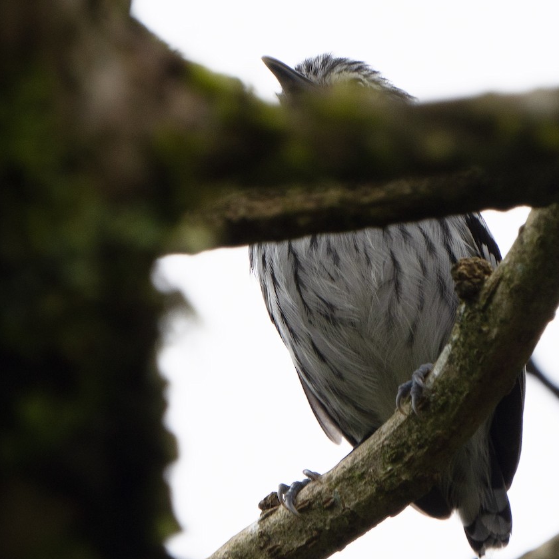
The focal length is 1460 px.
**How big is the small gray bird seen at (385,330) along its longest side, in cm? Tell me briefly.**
I make the small gray bird seen at (385,330) about 17.1 centimetres.

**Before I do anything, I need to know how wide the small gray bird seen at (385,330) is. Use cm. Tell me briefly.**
About 7.3 centimetres.

